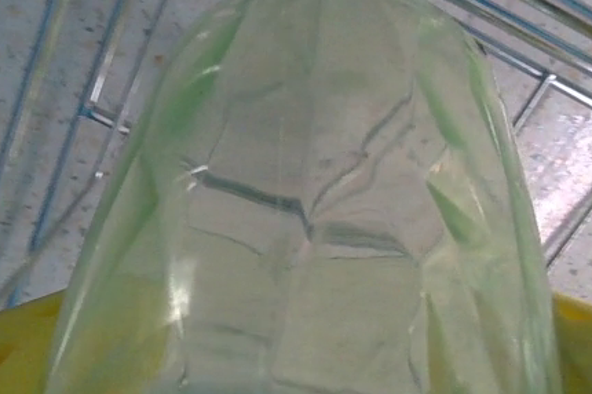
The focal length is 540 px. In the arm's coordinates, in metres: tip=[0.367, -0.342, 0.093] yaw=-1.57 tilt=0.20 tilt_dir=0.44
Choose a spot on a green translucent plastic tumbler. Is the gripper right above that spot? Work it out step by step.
Green translucent plastic tumbler: pixel (302, 204)
Going straight down, the gripper lands at: (332, 158)
Gap right in the image ≈ 0.001 m
Gap up in the image ≈ 0.031 m (measured parallel to the ground, though from here the point appears below the landing spot)
Image right, in the arm's axes = (cos(yaw), sin(yaw)) = (cos(-1.57), sin(-1.57)) = (0.001, -1.000)
Image up, in the arm's axes = (-sin(yaw), cos(yaw)) = (1.000, 0.001)
Move = gap right · image right + gap up · image up = 0.001 · (0.001, -1.000) + 0.031 · (1.000, 0.001) = (0.031, -0.001) m
New position = tip + move = (0.367, -0.342) + (0.031, -0.001) = (0.398, -0.343) m
Length of the move = √(0.031² + (-0.001)²) = 0.031 m
Lined up (within 0.02 m)? 0.031 ≥ 0.02, so no
